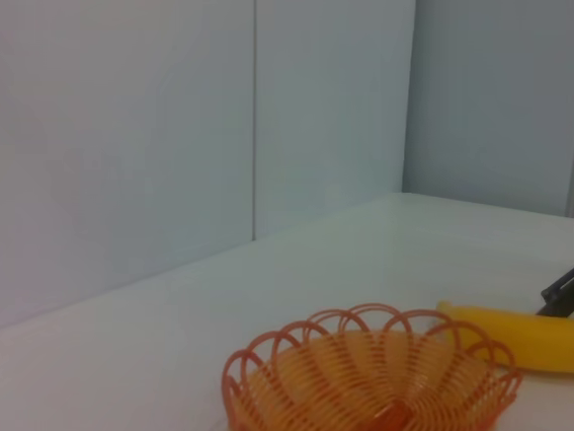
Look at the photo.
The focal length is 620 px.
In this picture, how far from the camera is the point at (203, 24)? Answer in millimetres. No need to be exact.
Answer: About 559 millimeters.
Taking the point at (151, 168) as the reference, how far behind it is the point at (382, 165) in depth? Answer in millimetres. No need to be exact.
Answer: The point at (382, 165) is 362 millimeters farther back.
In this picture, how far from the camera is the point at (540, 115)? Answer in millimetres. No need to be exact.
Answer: Maybe 831 millimeters.
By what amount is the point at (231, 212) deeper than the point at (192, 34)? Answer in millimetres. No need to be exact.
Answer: Close to 98 millimeters.
